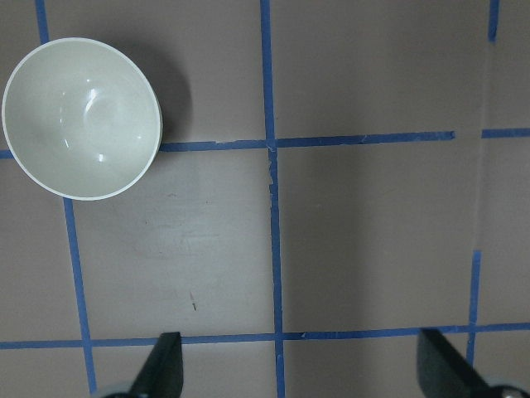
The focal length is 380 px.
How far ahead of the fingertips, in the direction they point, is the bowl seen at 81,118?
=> Approx. 28.4 centimeters.
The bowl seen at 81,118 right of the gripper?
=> No.
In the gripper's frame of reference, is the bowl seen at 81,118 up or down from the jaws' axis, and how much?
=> Up 11.8 centimeters.
